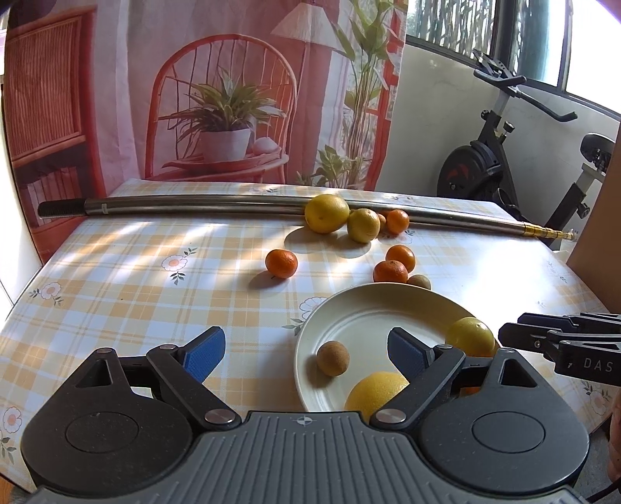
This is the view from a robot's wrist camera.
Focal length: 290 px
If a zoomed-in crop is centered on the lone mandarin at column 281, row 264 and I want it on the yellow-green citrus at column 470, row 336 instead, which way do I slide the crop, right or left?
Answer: right
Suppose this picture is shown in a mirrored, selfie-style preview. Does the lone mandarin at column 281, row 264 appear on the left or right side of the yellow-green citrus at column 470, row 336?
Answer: right
